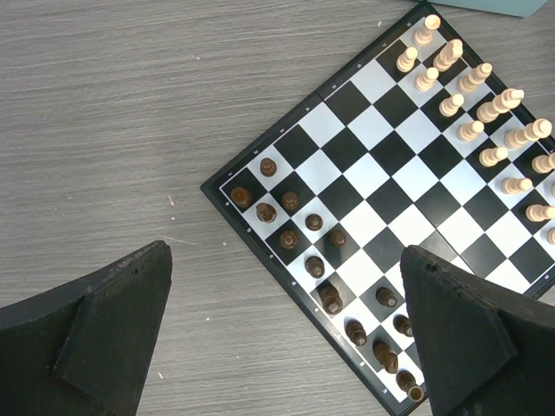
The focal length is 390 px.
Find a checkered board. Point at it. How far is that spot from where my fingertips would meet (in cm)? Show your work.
Where the fingertips would meet: pixel (284, 250), depth ≈ 14.9 cm
Checkered board: pixel (381, 171), depth ≈ 35.7 cm
Ahead = object depth − fingertip depth = 35.7 − 14.9 = 20.8 cm
Right of the fingertips ≈ 8.6 cm
Down from the fingertips ≈ -4.9 cm
Distance = √(ahead² + right² + down²) = √(20.8² + 8.6² + (-4.9)²) = 23.0 cm
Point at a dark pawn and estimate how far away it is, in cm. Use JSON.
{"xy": [355, 330], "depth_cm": 33.8}
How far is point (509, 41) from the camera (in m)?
0.380
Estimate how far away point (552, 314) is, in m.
0.078
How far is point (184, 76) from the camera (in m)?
0.382
